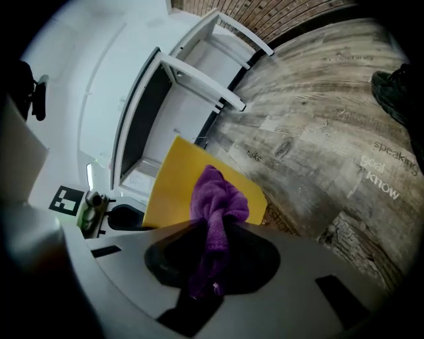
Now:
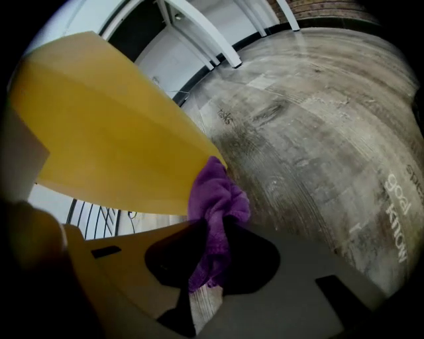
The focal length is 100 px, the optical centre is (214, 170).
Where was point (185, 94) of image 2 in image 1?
[203, 139]
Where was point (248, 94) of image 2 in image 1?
[264, 136]
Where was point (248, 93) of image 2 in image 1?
[264, 135]
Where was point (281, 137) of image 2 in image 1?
[295, 162]
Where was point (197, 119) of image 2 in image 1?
[229, 160]
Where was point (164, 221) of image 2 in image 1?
hidden
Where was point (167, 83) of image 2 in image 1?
[186, 132]
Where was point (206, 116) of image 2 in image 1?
[237, 157]
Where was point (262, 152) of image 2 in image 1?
[288, 174]
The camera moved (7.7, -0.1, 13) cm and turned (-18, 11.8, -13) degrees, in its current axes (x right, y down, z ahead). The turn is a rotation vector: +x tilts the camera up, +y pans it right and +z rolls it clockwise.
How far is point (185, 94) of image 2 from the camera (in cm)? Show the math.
In image 1: (203, 139)
Lens distortion: too large to triangulate
Depth ≈ 100.3 cm
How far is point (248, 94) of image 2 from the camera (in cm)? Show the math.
In image 1: (264, 136)
Lens distortion: too large to triangulate
Depth ≈ 24.2 cm
